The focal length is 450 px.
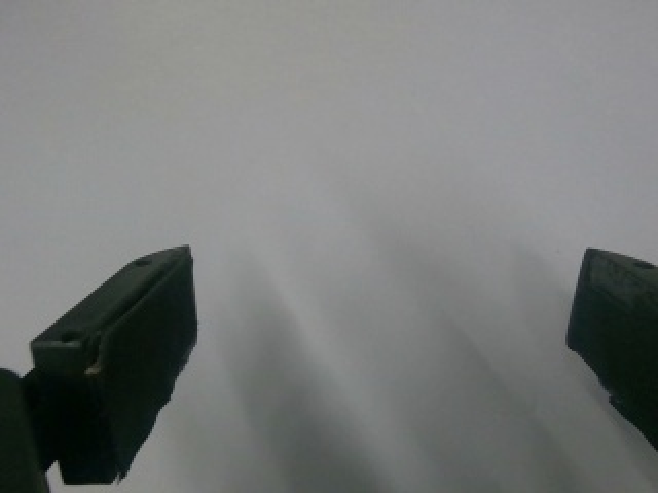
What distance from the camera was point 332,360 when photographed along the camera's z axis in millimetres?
127

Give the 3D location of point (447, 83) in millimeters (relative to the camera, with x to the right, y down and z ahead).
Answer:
(48, -67, 182)

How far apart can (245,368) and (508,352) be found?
0.07 meters

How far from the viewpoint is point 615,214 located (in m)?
0.14

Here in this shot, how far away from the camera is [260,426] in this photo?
0.12 metres

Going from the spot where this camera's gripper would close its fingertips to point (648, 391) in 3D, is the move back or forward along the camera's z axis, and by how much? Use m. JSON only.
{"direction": "back", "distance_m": 0.040}

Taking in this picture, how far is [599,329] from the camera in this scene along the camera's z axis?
0.275 ft

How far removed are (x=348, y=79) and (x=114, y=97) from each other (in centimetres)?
10.3

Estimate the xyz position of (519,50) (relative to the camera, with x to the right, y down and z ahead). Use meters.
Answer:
(0.081, -0.084, 0.188)

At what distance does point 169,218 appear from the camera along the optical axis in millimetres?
159

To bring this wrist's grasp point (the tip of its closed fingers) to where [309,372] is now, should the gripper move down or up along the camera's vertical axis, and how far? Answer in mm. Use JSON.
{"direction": "down", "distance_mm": 29}

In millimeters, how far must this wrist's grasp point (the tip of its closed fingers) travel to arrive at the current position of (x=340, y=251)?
34

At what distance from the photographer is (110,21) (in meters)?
0.23

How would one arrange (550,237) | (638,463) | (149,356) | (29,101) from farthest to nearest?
(29,101) > (550,237) > (638,463) > (149,356)

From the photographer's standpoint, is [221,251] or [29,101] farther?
[29,101]

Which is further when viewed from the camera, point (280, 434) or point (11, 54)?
point (11, 54)

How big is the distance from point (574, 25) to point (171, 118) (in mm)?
179

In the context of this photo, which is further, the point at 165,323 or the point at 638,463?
the point at 638,463

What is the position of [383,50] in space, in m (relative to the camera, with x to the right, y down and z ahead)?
(0.024, -0.087, 0.197)

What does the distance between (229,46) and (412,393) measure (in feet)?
0.57

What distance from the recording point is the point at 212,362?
13.1 cm

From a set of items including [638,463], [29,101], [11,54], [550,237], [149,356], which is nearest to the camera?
[149,356]

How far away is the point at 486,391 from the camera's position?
119mm

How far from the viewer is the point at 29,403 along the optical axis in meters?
0.06

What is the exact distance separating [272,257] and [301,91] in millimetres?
80

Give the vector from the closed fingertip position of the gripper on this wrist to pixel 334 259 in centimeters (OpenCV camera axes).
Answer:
(-0.9, -0.2, 3.2)

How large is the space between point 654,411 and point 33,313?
0.17m
